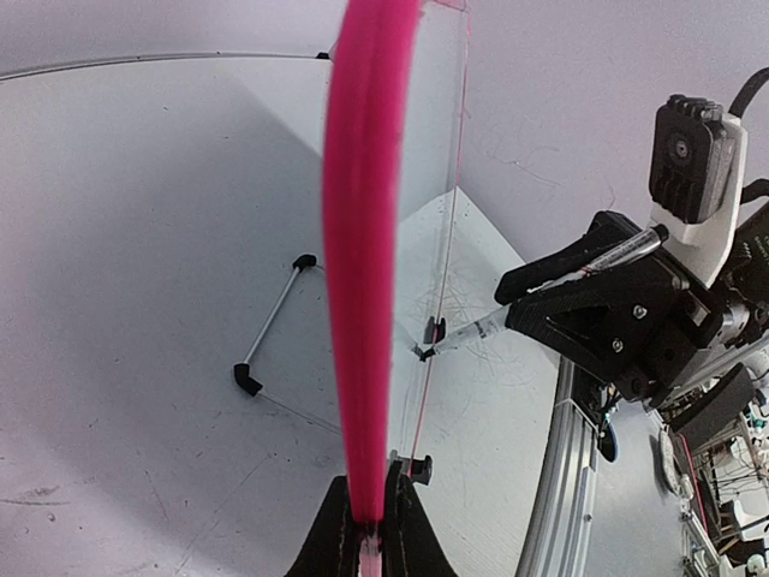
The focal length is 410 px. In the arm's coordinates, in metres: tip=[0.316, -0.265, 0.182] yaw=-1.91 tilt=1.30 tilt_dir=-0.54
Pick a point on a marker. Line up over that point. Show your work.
Marker: at (650, 239)
Going straight down, the gripper lands at: (201, 540)
Offset right in the image ≈ 0.105 m
Offset up in the image ≈ 0.099 m
Image right, in the arm's axes = (cos(yaw), sin(yaw)) = (cos(-1.91), sin(-1.91)) = (-0.333, -0.943)
Image up, in the arm's axes = (-sin(yaw), cos(yaw)) = (0.943, -0.333)
Move = offset right × image right + offset up × image up = 0.105 × (-0.333, -0.943) + 0.099 × (0.943, -0.333) = (0.058, -0.132) m
Goal = tip + move = (0.316, -0.265) + (0.058, -0.132) = (0.374, -0.397) m
Distance to move = √(0.058² + (-0.132)²) = 0.144 m
Lined up already (within 0.02 m)? 0.144 ≥ 0.02, so no
